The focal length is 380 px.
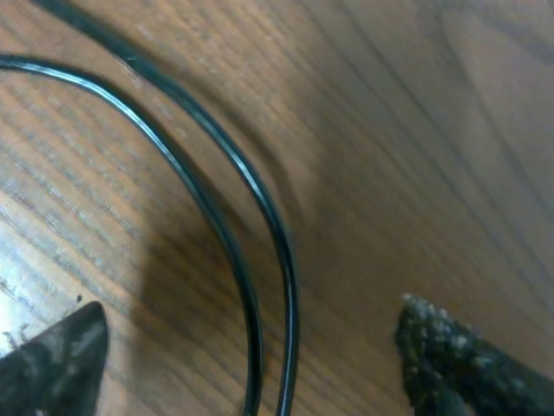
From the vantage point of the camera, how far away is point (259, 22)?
12.8cm

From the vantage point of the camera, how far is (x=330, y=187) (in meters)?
0.14

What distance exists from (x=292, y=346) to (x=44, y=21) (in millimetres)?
132

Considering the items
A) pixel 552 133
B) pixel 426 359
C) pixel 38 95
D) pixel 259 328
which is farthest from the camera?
pixel 552 133

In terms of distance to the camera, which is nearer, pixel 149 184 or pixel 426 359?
pixel 426 359

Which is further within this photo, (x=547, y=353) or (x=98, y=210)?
(x=547, y=353)

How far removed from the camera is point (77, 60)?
0.11 metres

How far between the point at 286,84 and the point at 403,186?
0.195 feet

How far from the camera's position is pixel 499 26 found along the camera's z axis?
16.3 centimetres

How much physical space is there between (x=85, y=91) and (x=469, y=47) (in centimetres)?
14.8

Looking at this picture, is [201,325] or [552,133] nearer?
[201,325]

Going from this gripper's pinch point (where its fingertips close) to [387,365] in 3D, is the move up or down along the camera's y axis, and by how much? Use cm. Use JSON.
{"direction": "down", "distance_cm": 2.7}

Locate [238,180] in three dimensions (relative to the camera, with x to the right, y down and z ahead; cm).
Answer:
(-1.3, -0.9, 12.7)

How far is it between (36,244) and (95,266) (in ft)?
0.06

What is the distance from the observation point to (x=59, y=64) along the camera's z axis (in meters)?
0.11

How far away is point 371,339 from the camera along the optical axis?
0.477ft

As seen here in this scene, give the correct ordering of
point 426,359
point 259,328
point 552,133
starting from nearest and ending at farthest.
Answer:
point 426,359, point 259,328, point 552,133

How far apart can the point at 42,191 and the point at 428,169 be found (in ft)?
0.45

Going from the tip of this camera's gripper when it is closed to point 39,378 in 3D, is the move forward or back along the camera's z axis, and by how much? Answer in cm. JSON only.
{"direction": "back", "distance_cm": 3.0}

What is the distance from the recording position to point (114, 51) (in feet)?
0.37

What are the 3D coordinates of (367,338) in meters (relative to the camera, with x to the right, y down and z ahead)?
(0.034, 0.049, 0.145)

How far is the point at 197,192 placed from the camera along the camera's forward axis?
12.1 centimetres

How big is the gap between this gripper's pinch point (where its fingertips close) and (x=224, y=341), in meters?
0.04

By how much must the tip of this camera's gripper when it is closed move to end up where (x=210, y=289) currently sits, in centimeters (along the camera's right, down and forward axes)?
(-1.4, -0.7, 2.9)

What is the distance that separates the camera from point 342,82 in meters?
0.14

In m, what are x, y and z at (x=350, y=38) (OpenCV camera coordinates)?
(0.027, -0.062, 0.140)

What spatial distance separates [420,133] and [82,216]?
127 mm
